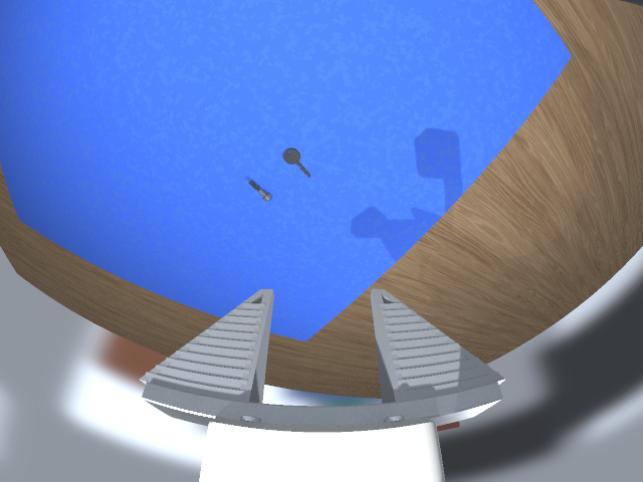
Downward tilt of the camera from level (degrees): 46
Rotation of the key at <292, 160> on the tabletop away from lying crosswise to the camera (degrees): 45
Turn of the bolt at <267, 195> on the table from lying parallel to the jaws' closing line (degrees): 51
